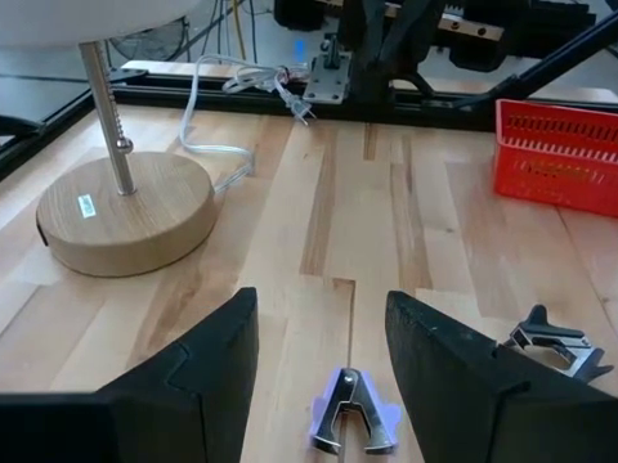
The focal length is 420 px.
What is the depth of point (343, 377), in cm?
24.2
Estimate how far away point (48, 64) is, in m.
3.042
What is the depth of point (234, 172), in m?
0.439
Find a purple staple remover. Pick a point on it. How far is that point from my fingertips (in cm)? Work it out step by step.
Where the fingertips would meet: at (324, 307), depth: about 11.0 cm
Purple staple remover: at (349, 394), depth: about 23.2 cm
Forward = object depth - fingertip depth = 23.2 - 11.0 = 12.2 cm
Right of the fingertips: about 2.6 cm
Down from the fingertips: about 7.0 cm
Total distance = sqrt(forward^2 + right^2 + down^2) = sqrt(12.2^2 + 2.6^2 + 7.0^2) = 14.3 cm
